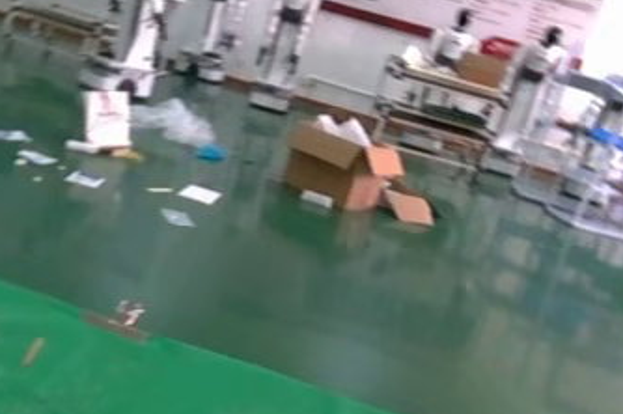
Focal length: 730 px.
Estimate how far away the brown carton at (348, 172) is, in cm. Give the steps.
Physical size ≈ 58.9 cm
Endpoints: (289, 153), (384, 184)
Apparent size = √((384 - 289)² + (184 - 153)²) = 100 px
Distance = focal length × physical size / apparent size = 730 × 58.9 / 100 = 430.0 cm
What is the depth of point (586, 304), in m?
4.116
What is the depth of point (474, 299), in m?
3.661
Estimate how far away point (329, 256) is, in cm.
362.2
